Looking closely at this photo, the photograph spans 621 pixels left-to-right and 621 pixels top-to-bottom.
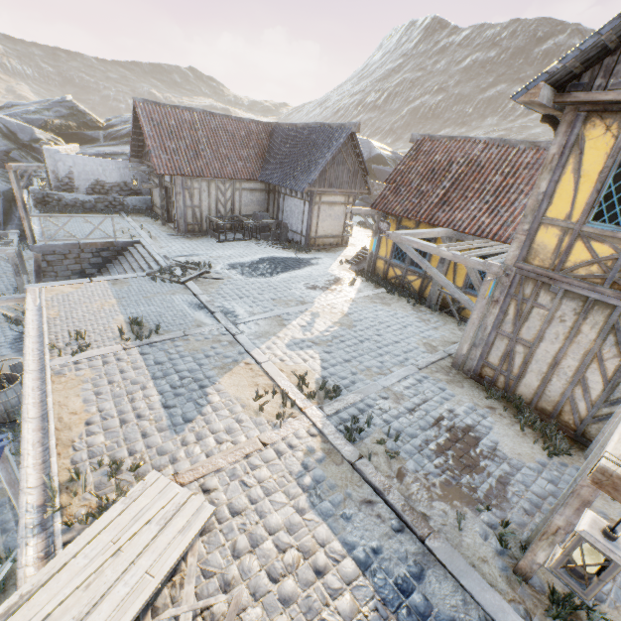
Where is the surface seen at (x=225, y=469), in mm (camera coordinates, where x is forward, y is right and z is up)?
(5032, -1348, -2534)

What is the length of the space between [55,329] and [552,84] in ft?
38.1

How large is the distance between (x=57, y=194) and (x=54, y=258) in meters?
7.10

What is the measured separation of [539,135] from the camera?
2506 inches

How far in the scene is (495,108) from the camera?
78.5 metres

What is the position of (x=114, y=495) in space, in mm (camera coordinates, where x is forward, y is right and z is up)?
(4481, -2773, -2621)

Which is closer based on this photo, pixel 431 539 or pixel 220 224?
pixel 431 539

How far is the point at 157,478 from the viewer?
467 cm

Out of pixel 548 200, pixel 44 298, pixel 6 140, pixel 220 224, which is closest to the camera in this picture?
pixel 548 200

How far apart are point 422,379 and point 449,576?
13.9 ft

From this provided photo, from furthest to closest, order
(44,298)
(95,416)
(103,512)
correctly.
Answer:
(44,298), (95,416), (103,512)

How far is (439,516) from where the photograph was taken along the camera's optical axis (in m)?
4.74

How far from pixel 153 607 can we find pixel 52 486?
7.14 ft

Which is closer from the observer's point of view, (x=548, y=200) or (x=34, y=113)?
(x=548, y=200)

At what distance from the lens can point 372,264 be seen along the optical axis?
45.8 ft

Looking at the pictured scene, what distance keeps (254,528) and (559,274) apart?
6.95 m

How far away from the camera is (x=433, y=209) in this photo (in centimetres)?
1118

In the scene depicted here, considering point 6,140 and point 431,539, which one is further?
point 6,140

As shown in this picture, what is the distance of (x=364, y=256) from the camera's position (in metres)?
15.5

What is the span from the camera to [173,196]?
16488 mm

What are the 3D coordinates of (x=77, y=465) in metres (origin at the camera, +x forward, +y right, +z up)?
(4.81, -3.53, -2.36)

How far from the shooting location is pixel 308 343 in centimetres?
866

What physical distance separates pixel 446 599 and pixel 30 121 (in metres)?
38.6
